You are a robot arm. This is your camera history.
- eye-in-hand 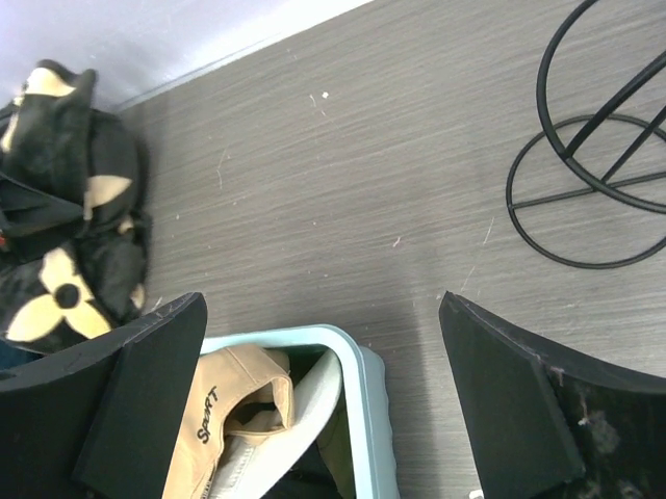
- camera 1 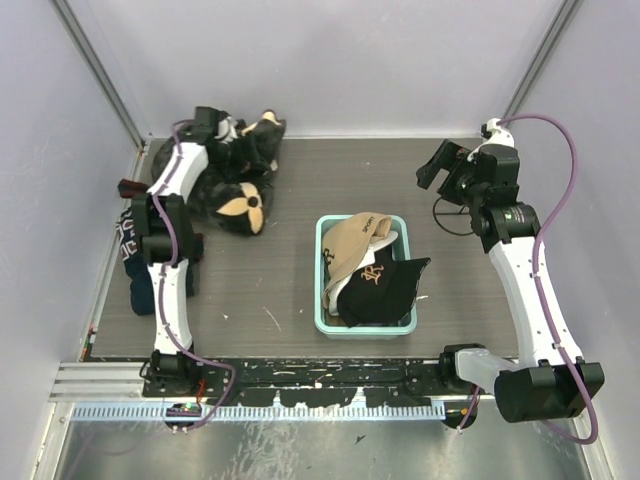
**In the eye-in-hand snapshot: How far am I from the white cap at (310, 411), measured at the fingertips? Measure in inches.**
Roughly 6.6 inches.

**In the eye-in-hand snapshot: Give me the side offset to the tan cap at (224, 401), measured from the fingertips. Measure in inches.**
About 2.5 inches to the left.

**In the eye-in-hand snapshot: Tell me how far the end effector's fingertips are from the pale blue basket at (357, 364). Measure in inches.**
Around 5.8 inches, I'd say.

